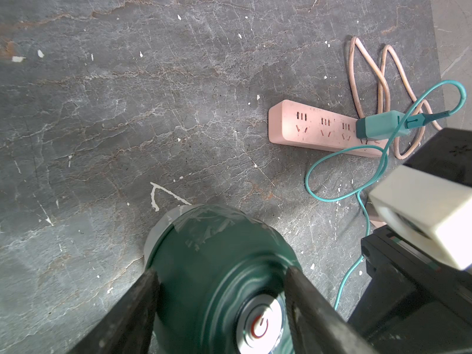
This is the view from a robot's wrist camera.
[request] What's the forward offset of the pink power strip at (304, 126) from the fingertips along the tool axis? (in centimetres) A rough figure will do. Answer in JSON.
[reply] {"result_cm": 17}
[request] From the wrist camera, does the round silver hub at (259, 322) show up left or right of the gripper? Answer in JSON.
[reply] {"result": "right"}
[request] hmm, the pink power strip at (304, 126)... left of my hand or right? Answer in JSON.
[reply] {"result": "right"}
